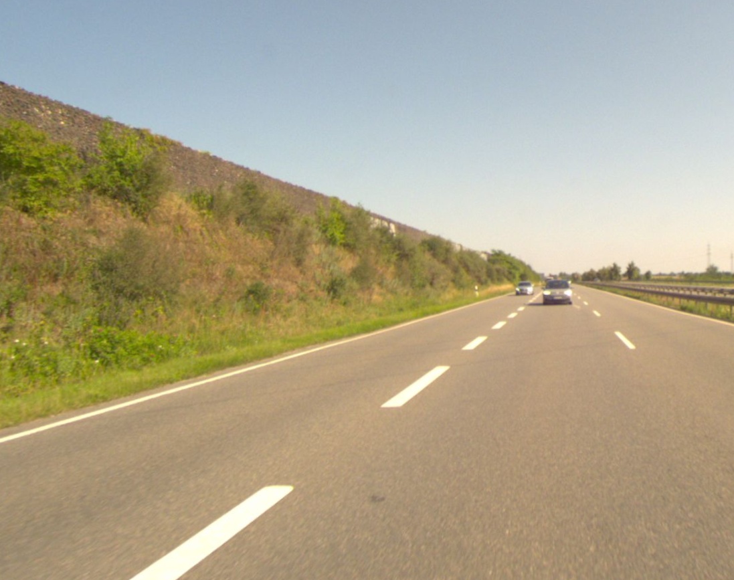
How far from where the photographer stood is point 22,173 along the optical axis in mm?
17817

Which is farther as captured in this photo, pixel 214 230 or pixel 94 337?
pixel 214 230

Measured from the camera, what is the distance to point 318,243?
34.3m

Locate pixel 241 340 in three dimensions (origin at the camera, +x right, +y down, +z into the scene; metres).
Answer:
(-3.20, 1.45, 19.70)

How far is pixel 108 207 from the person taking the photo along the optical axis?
21.1m

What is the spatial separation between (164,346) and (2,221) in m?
4.55

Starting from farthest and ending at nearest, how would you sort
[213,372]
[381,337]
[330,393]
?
[381,337]
[213,372]
[330,393]

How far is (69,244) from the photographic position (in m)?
18.4

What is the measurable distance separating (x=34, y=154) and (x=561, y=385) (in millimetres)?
14567

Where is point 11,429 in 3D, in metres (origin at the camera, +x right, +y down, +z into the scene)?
(-4.04, 1.71, 9.23)

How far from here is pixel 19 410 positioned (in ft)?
33.6

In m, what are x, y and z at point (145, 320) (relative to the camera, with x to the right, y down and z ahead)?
(-5.09, 0.76, 17.87)

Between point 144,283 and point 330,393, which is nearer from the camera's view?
point 330,393

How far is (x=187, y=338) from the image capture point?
17.6 m

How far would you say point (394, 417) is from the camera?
7.98 meters

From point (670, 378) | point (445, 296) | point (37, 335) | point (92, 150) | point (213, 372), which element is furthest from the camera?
point (445, 296)

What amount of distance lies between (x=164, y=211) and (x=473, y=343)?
11214mm

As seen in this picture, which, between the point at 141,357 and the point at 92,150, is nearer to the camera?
the point at 141,357

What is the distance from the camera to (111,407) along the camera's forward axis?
10479 mm

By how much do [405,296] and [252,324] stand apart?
1989cm

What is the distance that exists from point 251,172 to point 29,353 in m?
20.0

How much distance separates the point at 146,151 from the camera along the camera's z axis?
2203 cm

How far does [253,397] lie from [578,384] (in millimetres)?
5072
